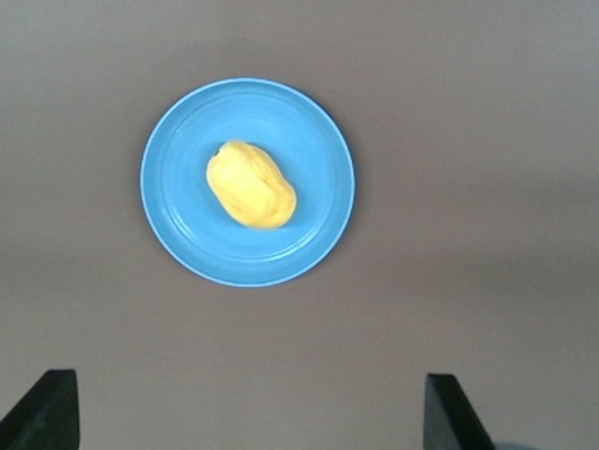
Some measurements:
If a list named the plate seen at [267, 115] as the compact one and the yellow potato as the bulky one, would the list contain an error?
=> yes
Along a one-metre shelf, which could you line up more of, end to end: the yellow potato or the plate seen at [267, 115]?
=> the yellow potato
